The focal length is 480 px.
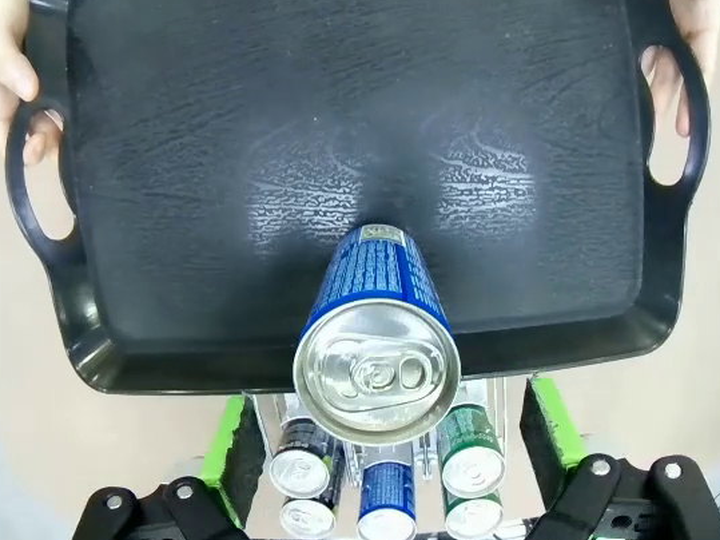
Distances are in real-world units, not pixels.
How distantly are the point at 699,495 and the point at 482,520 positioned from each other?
1.115 feet

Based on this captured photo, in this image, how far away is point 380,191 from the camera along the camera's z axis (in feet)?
0.89

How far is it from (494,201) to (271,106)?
13.7 centimetres

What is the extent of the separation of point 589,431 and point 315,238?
16.68 inches

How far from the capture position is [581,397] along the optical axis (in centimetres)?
49.2

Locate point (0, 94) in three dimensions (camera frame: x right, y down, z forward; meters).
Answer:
(-0.217, -0.106, 0.222)

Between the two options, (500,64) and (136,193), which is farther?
(136,193)

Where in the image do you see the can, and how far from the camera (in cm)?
(378, 340), 13.8 cm

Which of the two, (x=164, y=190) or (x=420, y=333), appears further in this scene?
(x=164, y=190)

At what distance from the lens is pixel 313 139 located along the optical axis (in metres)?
0.26

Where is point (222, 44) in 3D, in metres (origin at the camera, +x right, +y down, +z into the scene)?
(-0.079, -0.130, 0.251)

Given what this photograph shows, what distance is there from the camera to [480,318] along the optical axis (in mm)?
286

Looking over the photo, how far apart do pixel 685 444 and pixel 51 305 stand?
2.699 ft

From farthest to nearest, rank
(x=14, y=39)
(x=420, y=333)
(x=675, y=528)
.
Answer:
(x=14, y=39) > (x=420, y=333) > (x=675, y=528)

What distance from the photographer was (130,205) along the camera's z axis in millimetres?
279

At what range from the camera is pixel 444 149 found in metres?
0.26

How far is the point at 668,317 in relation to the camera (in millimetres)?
254

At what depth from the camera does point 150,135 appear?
0.27m
